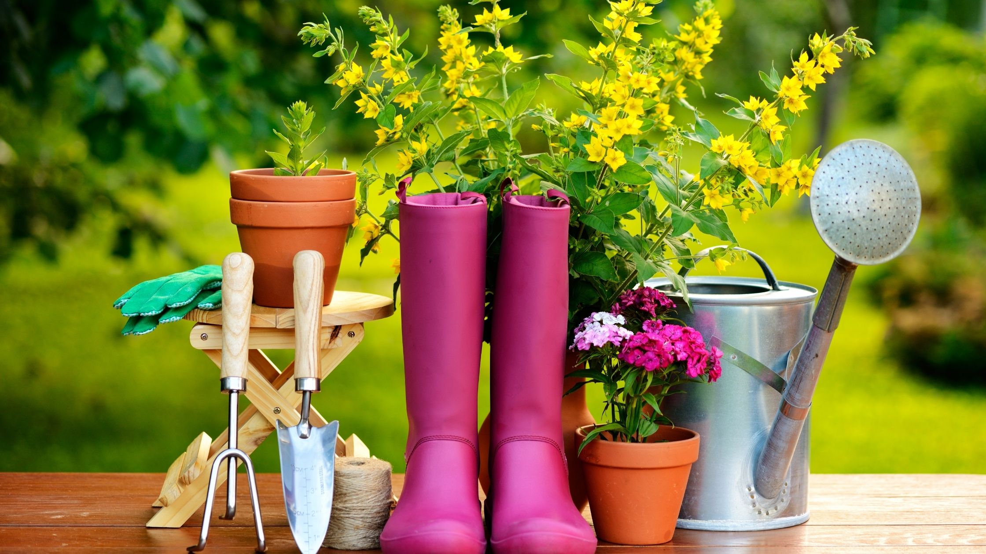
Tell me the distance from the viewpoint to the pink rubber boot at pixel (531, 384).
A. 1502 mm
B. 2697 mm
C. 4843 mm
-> A.
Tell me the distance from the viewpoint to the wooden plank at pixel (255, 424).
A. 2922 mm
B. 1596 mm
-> B.
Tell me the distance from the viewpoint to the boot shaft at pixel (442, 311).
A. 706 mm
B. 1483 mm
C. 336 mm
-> B.
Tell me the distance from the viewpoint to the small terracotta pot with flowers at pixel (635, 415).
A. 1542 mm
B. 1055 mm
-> A.
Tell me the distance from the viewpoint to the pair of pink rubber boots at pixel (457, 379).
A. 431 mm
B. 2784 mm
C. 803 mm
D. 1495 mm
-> D.
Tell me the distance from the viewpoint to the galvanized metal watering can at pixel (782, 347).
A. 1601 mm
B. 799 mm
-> A.
